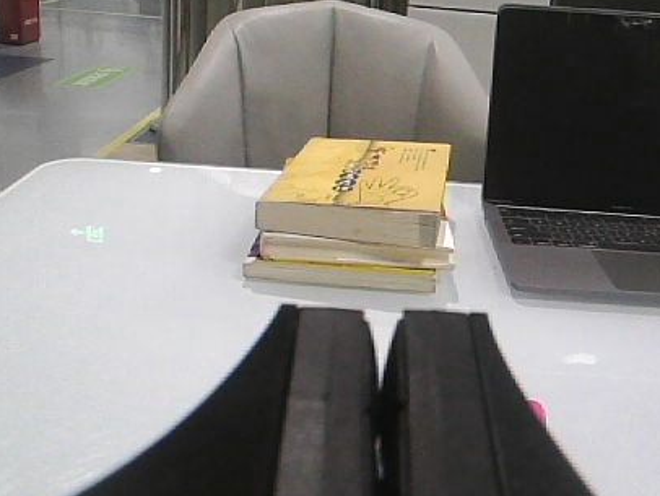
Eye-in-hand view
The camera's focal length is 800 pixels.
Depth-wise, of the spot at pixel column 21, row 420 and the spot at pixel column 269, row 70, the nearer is the spot at pixel column 21, row 420.
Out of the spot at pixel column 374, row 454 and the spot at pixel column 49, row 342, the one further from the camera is the spot at pixel column 49, row 342.
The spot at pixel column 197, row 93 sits 109.6 centimeters from the camera.
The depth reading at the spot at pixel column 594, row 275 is 65.7 centimeters.
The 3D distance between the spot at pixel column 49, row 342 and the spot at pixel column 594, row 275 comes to 41.9 centimeters.
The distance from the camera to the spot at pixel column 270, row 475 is 8.1 centimeters.
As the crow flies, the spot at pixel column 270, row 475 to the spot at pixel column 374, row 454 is 1.2 centimeters.
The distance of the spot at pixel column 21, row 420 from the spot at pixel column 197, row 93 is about 70.3 centimeters.
